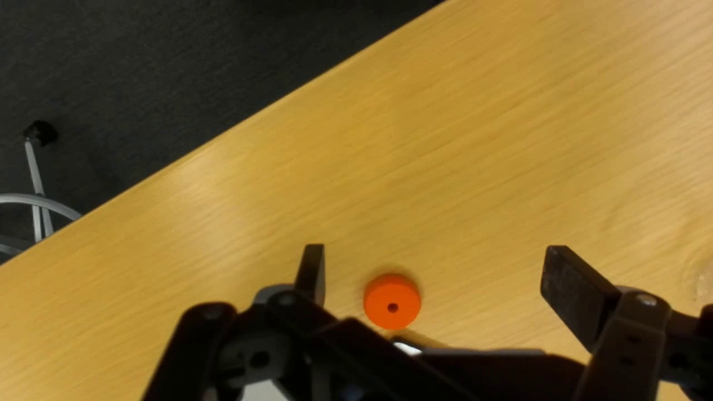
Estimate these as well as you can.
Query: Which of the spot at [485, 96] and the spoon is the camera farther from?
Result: not in this picture
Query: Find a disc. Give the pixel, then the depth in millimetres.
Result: [392, 304], 266 mm
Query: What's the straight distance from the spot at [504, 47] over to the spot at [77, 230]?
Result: 274 mm
